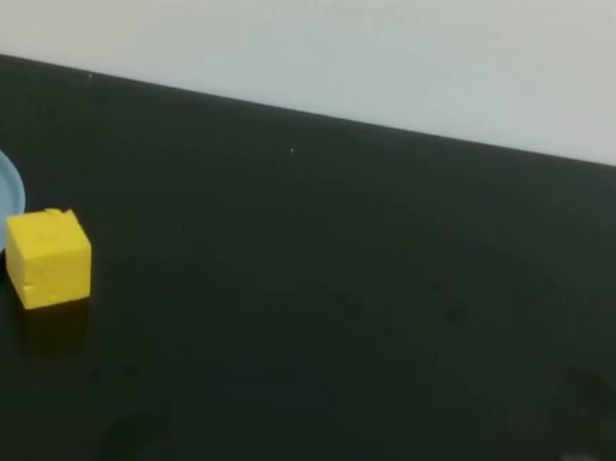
What's the z-distance of the surface at column 156, row 249 from the camera in centimetres? Number only.
40.4
Which is nearer to the camera, would you say: the surface at column 54, row 226 or the surface at column 388, row 57?
surface at column 54, row 226
Estimate the distance that separates the surface at column 65, row 126 and the surface at column 548, row 267. (Unit: centimetres) Number only.
27.2
From the viewpoint of this shot, is the surface at column 215, row 64 under 26 cm away? Yes or no?
No
What is the depth value of the surface at column 548, row 267 in centimetres? Number only.
45.9
Find the depth of the surface at column 65, row 126. (Unit: centimetres) Number only.
47.1
depth from camera for the surface at column 507, row 310
(Unit: centimetres) Number only.
42.3
